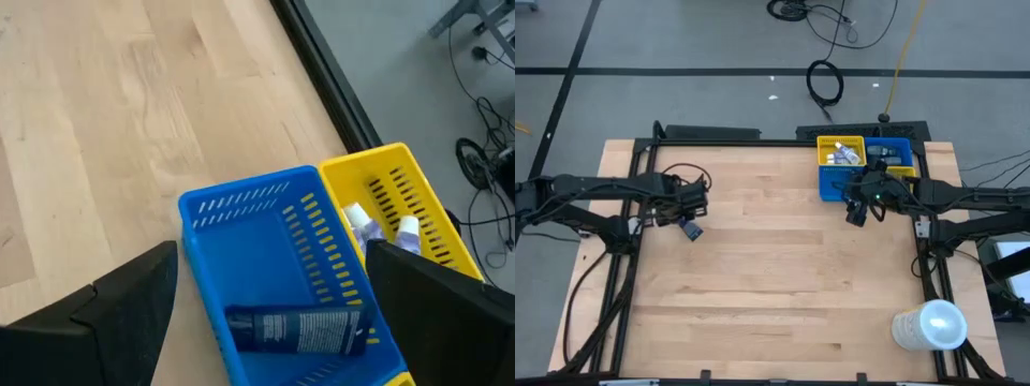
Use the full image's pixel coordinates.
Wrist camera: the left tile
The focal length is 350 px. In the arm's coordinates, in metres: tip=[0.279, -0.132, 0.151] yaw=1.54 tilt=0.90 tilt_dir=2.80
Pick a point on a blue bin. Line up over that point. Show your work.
Blue bin: at (257, 252)
Spot straight below the gripper: (172, 318)
Offset right in the picture ≈ 0.062 m
Offset up in the picture ≈ 0.053 m
Picture right, in the arm's axes = (cos(yaw), sin(yaw)) = (cos(1.54), sin(1.54)) = (0.031, 1.000)
Picture up, in the arm's axes = (-sin(yaw), cos(yaw)) = (-1.000, 0.031)
Move = offset right · picture right + offset up · picture up = 0.062 · (0.031, 1.000) + 0.053 · (-1.000, 0.031) = (-0.051, 0.064) m
Target = tip + move = (0.279, -0.132) + (-0.051, 0.064) = (0.228, -0.068) m
Length of the move = √((-0.051)² + 0.064²) = 0.082 m
Lined up before the move (within 0.02 m)? 0.082 ≥ 0.02, so no
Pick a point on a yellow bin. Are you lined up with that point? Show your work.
Yellow bin: at (429, 204)
Spot straight below the gripper: (172, 318)
Offset right in the picture ≈ 0.206 m
Offset up in the picture ≈ 0.099 m
Picture right, in the arm's axes = (cos(yaw), sin(yaw)) = (cos(1.54), sin(1.54)) = (0.031, 1.000)
Picture up, in the arm's axes = (-sin(yaw), cos(yaw)) = (-1.000, 0.031)
Move = offset right · picture right + offset up · picture up = 0.206 · (0.031, 1.000) + 0.099 · (-1.000, 0.031) = (-0.093, 0.209) m
Target = tip + move = (0.279, -0.132) + (-0.093, 0.209) = (0.186, 0.077) m
Length of the move = √((-0.093)² + 0.209²) = 0.229 m
Lined up (within 0.02 m)? 0.229 ≥ 0.02, so no
